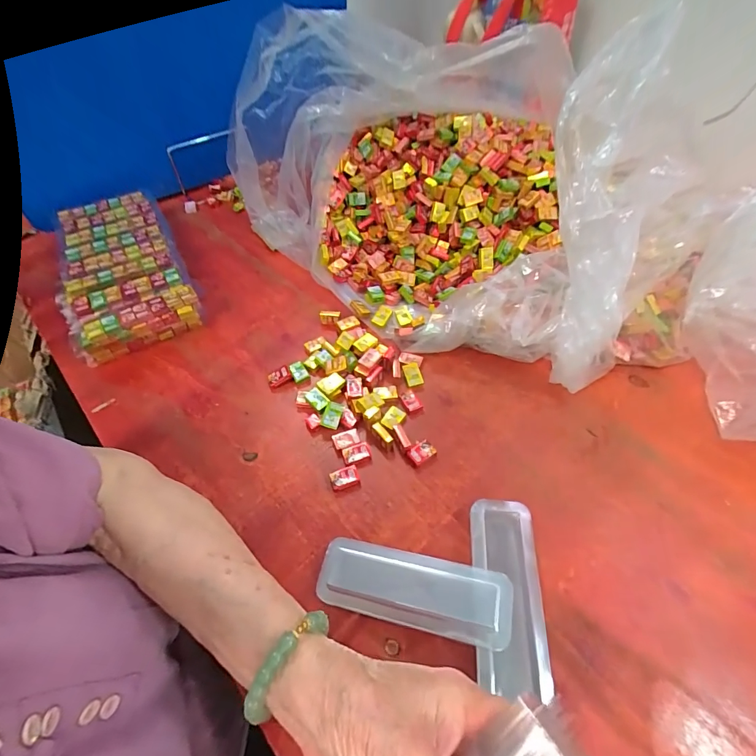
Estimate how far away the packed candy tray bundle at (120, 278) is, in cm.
52.9
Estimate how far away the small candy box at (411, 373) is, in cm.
42.8
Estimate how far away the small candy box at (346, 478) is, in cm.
36.0
